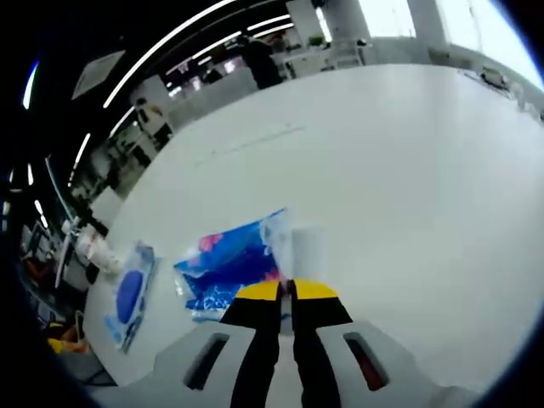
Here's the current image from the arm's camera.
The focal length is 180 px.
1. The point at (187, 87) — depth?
The camera is 109 inches from the point at (187, 87).
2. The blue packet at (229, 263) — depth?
The camera is 6 inches from the blue packet at (229, 263).
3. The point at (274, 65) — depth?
The camera is 87 inches from the point at (274, 65).
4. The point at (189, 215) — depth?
The camera is 11 inches from the point at (189, 215).
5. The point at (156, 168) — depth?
The camera is 24 inches from the point at (156, 168).
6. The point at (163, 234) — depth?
The camera is 11 inches from the point at (163, 234).
